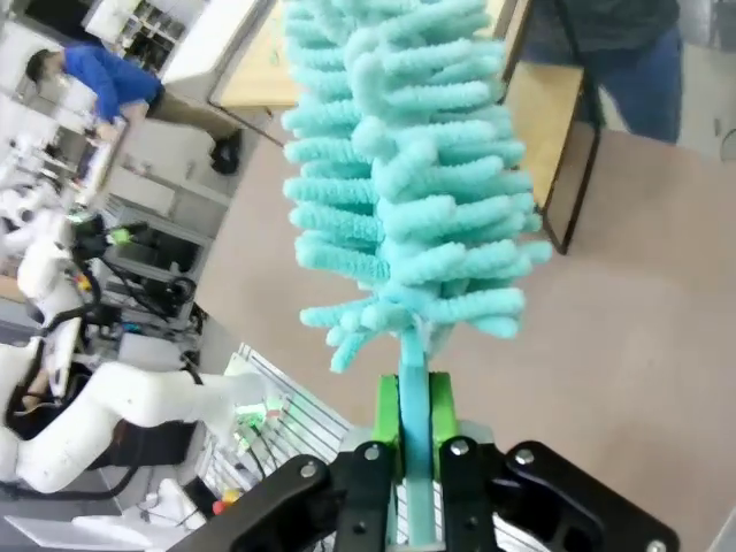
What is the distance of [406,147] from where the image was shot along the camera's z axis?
103mm

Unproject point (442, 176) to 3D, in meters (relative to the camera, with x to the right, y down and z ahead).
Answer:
(0.022, -0.029, 0.106)

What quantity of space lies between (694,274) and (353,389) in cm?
54.4

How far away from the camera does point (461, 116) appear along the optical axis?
0.11 metres

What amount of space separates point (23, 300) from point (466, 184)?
3.00 metres

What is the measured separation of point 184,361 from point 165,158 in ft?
6.55

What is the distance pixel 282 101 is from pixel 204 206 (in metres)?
2.61

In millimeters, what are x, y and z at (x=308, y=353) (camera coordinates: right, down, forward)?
(-90, 121, 749)

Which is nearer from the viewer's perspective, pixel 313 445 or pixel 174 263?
pixel 313 445

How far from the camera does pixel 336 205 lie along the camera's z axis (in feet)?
0.40

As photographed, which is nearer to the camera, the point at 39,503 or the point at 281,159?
the point at 281,159

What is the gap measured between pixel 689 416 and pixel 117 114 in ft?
8.01

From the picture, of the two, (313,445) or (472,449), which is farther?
(313,445)

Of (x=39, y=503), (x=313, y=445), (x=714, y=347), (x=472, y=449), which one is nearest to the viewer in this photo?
(x=472, y=449)

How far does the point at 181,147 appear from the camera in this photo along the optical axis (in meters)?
3.23

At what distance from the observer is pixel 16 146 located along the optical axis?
3742 millimetres

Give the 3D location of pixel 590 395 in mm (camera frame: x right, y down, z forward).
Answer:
(299, 139, 468)

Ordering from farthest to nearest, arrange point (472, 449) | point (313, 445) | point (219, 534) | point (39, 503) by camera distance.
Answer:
1. point (39, 503)
2. point (313, 445)
3. point (472, 449)
4. point (219, 534)

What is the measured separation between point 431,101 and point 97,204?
7.154 feet

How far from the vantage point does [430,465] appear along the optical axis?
0.398 ft

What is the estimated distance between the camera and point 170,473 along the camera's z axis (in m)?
2.21

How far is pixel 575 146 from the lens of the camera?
21.34 inches

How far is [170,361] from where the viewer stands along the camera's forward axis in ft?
7.37
